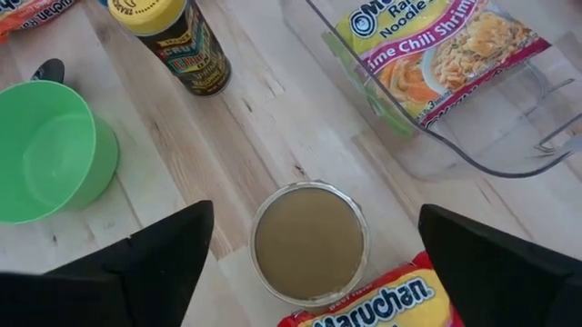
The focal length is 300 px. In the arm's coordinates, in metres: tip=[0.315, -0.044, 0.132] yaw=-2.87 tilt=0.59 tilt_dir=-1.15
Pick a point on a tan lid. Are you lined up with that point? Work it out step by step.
Tan lid: pixel (309, 241)
Spot straight below the gripper: (320, 219)
Error right in the picture ≈ -0.006 m
Error up in the picture ≈ -0.011 m
Picture right, in the arm's axes = (cos(yaw), sin(yaw)) = (cos(-2.87), sin(-2.87)) = (-0.963, -0.268)
Picture up, in the arm's axes = (-sin(yaw), cos(yaw)) = (0.268, -0.963)
Move = error right × picture right + error up × picture up = -0.006 × (-0.963, -0.268) + (-0.011) × (0.268, -0.963) = (0.003, 0.012) m
Target = tip + move = (0.315, -0.044) + (0.003, 0.012) = (0.318, -0.032) m
Length of the move = √(0.003² + 0.012²) = 0.012 m
Lined up (within 0.02 m)? 0.012 < 0.02, so yes
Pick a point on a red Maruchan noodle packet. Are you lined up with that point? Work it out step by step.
Red Maruchan noodle packet: pixel (382, 304)
Spot straight below the gripper: (320, 219)
Error right in the picture ≈ 0.038 m
Error up in the picture ≈ -0.052 m
Picture right, in the arm's axes = (cos(yaw), sin(yaw)) = (cos(-2.87), sin(-2.87)) = (-0.963, -0.268)
Picture up, in the arm's axes = (-sin(yaw), cos(yaw)) = (0.268, -0.963)
Move = error right × picture right + error up × picture up = 0.038 × (-0.963, -0.268) + (-0.052) × (0.268, -0.963) = (-0.051, 0.040) m
Target = tip + move = (0.315, -0.044) + (-0.051, 0.040) = (0.264, -0.004) m
Length of the move = √((-0.051)² + 0.040²) = 0.065 m
Lined up (within 0.02 m)? 0.065 ≥ 0.02, so no
